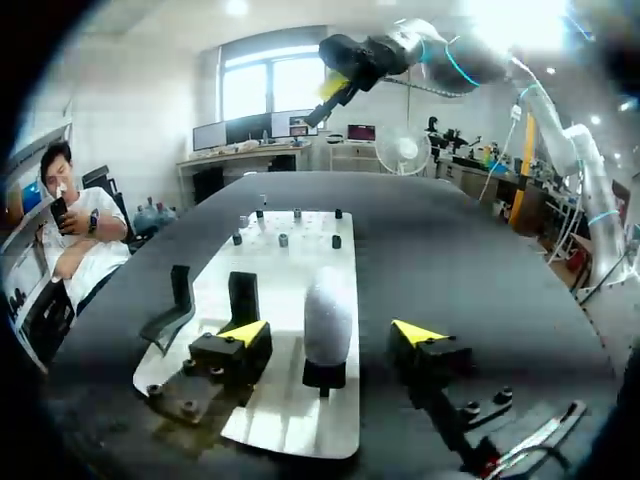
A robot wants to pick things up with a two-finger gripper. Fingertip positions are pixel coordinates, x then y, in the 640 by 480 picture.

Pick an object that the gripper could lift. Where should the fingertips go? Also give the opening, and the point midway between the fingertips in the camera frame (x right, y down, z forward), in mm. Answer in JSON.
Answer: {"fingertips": [[285, 335], [372, 343]], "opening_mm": 44, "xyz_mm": [-1, 48, 98]}

